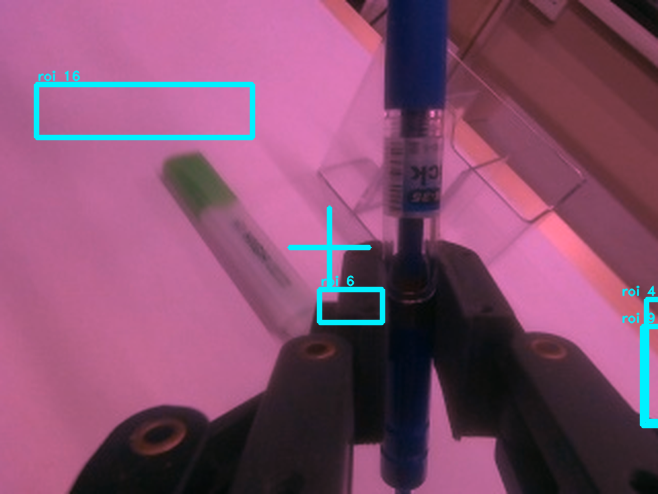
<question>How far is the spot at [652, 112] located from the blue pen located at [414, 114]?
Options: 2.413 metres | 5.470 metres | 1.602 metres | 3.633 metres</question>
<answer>1.602 metres</answer>
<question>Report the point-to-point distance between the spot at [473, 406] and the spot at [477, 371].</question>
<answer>0.006 metres</answer>
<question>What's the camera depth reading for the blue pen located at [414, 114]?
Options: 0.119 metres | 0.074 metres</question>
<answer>0.074 metres</answer>
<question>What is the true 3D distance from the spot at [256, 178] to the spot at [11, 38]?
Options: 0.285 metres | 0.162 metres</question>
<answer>0.162 metres</answer>
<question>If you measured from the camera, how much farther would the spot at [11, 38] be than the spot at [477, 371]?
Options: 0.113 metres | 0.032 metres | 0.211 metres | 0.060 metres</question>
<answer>0.211 metres</answer>
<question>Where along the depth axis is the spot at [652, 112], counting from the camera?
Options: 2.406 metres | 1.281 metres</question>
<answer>1.281 metres</answer>
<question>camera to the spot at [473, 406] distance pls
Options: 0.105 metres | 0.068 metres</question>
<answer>0.068 metres</answer>
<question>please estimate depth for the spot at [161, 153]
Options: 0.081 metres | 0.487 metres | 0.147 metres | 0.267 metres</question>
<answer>0.267 metres</answer>
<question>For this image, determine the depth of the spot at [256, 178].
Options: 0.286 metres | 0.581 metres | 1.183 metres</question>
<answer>0.286 metres</answer>
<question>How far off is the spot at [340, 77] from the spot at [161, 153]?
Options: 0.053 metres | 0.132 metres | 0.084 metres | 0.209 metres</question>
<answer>0.209 metres</answer>
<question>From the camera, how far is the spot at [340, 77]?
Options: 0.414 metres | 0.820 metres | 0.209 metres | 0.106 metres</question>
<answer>0.414 metres</answer>
